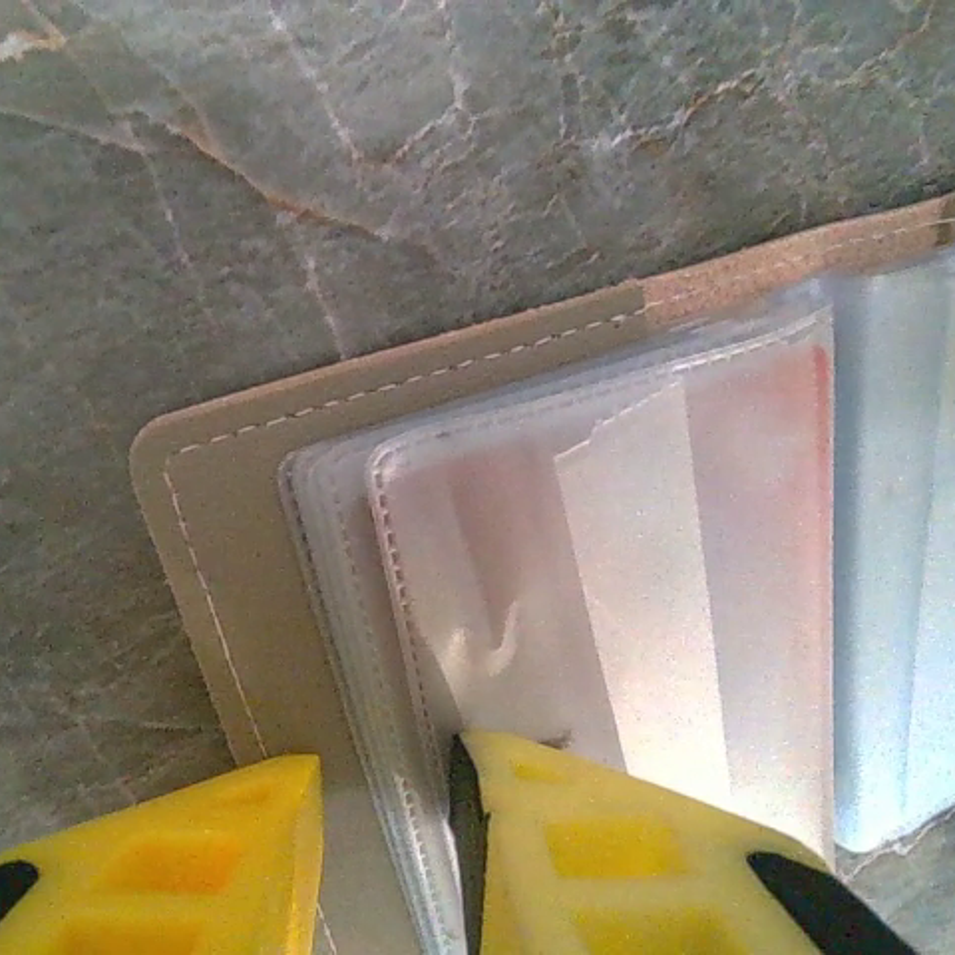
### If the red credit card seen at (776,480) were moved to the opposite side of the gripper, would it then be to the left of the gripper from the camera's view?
Yes

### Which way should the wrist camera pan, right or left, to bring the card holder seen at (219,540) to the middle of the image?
Left

